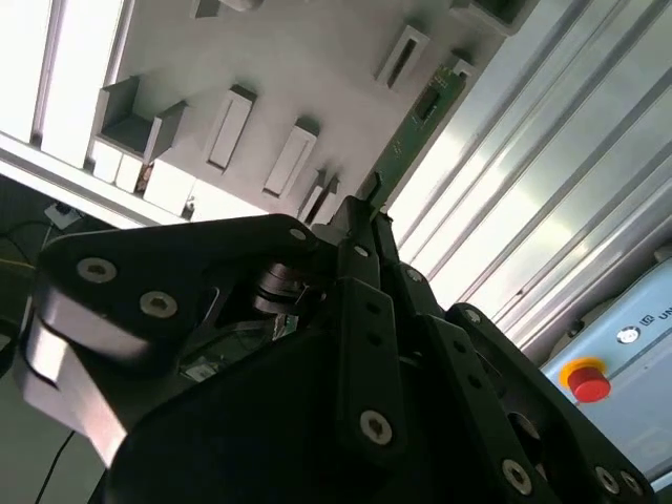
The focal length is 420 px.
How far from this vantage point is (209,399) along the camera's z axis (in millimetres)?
63

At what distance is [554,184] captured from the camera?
0.306 meters

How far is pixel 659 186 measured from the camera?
11.95 inches

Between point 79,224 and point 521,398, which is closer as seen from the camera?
point 521,398

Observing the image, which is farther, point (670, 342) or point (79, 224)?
point (79, 224)

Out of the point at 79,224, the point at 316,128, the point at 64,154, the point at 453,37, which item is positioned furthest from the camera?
the point at 79,224

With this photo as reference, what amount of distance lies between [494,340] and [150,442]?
0.088m

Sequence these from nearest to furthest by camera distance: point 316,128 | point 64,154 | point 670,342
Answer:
1. point 316,128
2. point 64,154
3. point 670,342

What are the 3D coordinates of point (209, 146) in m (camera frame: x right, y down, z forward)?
(-0.086, -0.071, 0.284)

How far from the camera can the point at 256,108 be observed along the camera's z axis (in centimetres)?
27.9

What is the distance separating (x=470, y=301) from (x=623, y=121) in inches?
6.92

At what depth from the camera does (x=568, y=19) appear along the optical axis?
0.251 metres

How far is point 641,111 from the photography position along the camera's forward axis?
0.278m

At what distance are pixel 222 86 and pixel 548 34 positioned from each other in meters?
0.210

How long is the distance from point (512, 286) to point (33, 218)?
1.462 m

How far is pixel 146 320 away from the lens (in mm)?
68

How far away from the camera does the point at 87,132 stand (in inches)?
11.87

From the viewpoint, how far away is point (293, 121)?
0.927 feet

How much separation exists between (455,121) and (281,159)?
12.3 cm

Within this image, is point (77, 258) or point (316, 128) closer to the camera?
point (77, 258)

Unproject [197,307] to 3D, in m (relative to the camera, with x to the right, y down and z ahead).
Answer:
(-0.025, 0.011, 0.076)

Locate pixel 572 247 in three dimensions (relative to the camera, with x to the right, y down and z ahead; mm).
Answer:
(192, -2, 333)

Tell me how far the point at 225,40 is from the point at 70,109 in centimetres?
12.8
